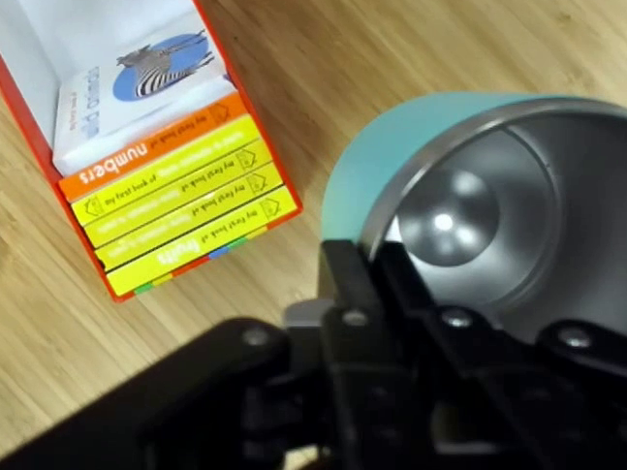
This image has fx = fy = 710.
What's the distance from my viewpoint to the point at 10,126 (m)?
Roughly 0.440 meters
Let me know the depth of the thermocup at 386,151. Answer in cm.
Roughly 18.6 centimeters
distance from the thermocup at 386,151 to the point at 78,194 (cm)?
Roughly 20.8 centimeters
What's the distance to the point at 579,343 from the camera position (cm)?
Roughly 12.5 centimeters
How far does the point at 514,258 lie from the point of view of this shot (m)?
Roughly 0.242 meters
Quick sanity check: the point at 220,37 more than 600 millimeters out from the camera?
No
